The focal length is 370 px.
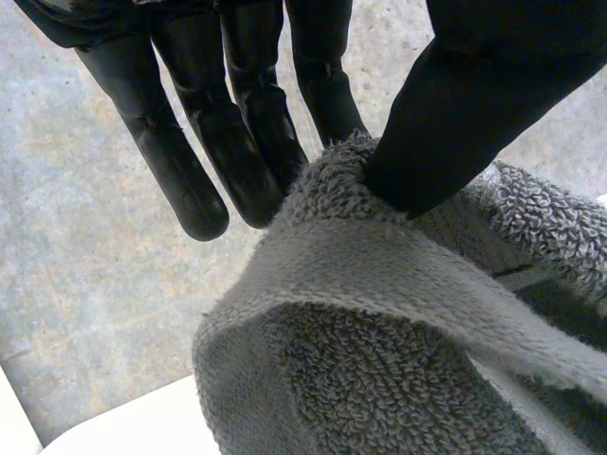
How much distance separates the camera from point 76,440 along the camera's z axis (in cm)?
53.0

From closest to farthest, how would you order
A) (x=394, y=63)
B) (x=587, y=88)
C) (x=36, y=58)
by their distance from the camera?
(x=36, y=58) < (x=394, y=63) < (x=587, y=88)

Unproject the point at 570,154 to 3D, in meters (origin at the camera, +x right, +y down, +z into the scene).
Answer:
(0.543, -0.157, 0.753)

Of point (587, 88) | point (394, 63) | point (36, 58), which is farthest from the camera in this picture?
point (587, 88)

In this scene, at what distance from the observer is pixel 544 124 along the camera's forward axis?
731mm

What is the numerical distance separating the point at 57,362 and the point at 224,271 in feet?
0.930

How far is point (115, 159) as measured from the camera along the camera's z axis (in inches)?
21.93

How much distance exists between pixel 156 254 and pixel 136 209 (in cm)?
7.7

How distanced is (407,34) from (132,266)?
60.6cm

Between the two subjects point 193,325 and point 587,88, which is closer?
point 193,325

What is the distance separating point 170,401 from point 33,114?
18.06 inches

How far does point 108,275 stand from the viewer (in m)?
0.568

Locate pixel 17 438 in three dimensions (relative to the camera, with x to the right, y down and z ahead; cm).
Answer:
(-39.5, 28.7, 51.0)

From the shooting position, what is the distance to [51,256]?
1.797 ft

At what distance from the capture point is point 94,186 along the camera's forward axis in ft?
1.814

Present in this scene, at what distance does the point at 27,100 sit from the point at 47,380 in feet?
1.359

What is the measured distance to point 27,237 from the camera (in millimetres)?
538

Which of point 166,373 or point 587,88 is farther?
point 587,88

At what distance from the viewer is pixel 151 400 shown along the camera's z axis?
1.861 feet

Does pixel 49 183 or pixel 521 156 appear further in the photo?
pixel 521 156

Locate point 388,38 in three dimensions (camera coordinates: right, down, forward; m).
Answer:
(0.146, -0.334, 0.642)

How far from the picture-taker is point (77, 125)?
1.775ft

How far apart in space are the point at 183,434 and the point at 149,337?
0.190 metres
